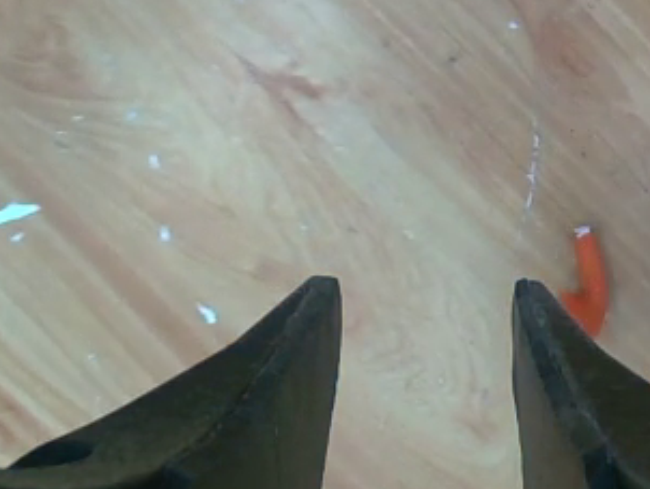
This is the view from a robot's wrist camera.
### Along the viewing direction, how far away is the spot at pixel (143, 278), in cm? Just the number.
25.6

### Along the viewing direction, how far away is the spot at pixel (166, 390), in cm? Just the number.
10.0

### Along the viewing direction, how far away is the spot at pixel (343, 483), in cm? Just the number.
25.7

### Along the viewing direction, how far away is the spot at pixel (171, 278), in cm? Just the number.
25.3

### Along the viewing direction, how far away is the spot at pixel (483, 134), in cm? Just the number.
21.8

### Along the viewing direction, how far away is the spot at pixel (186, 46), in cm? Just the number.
23.3

